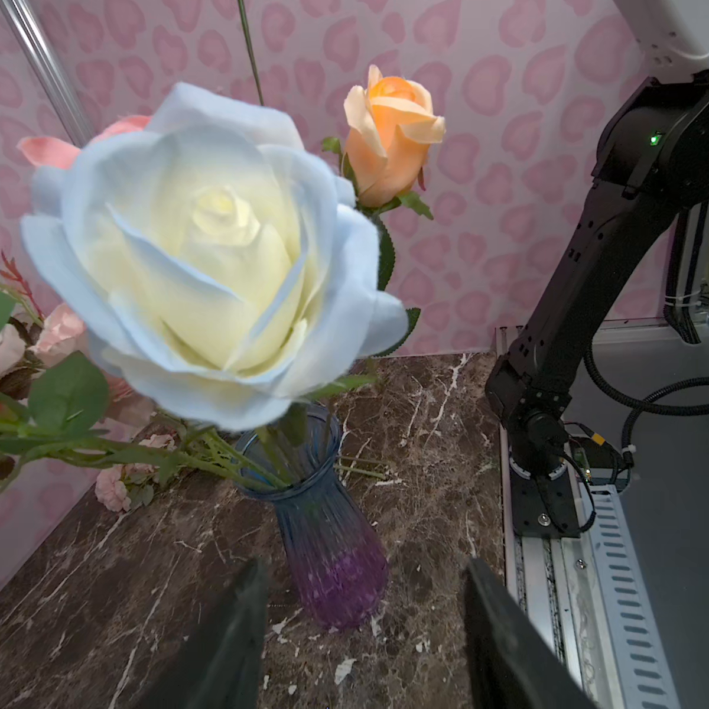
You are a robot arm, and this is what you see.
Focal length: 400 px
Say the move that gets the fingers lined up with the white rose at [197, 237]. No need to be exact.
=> Left 3 cm; up 7 cm.
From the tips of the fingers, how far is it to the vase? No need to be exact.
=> 31 cm.
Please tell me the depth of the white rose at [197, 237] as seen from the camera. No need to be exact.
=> 8 cm.
